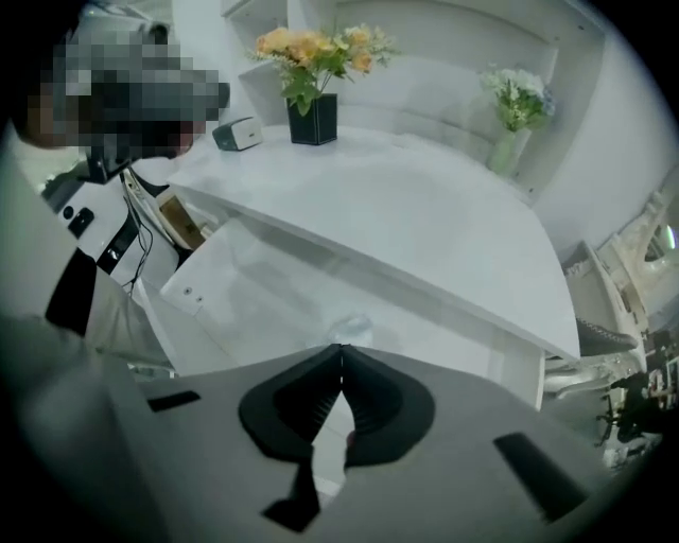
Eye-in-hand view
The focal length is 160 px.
Q: Pixel (281, 352) nearer to the lens than pixel (385, 162)?
A: yes
Q: The pulled-out drawer at (255, 281) nearer to the lens than pixel (341, 352)?
A: no
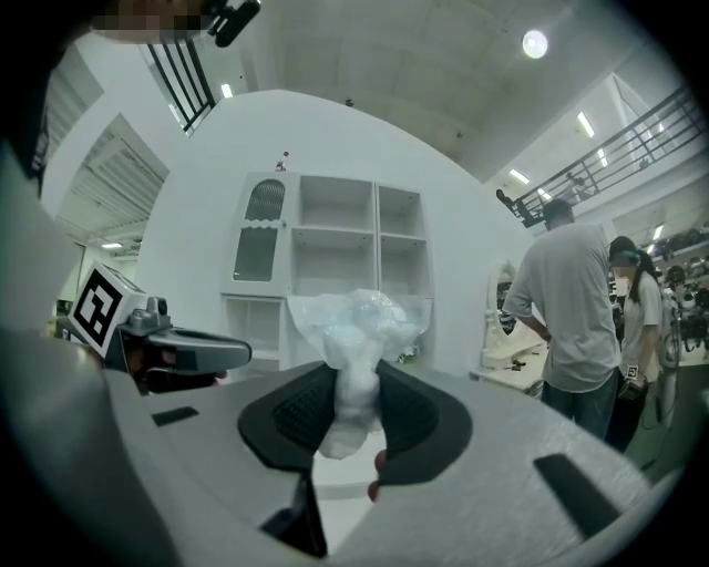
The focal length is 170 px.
Q: Pixel (327, 147) nearer to the lens than pixel (203, 274)?
A: no
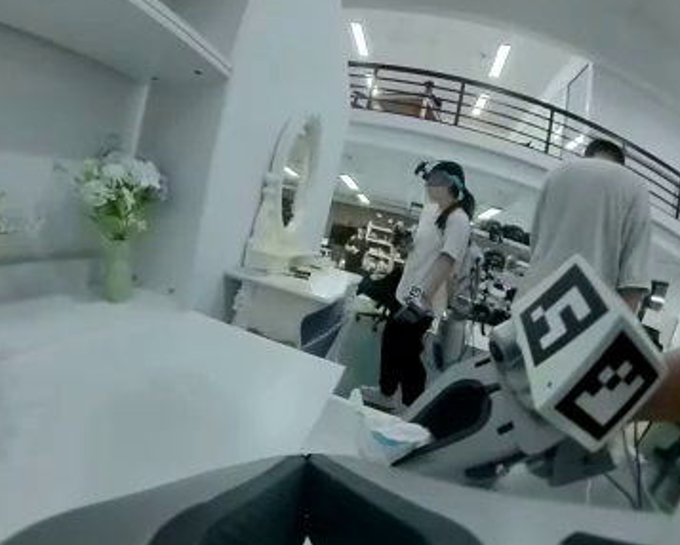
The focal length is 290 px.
Q: Pixel (307, 80) nearer to the lens than pixel (275, 330)?
A: no
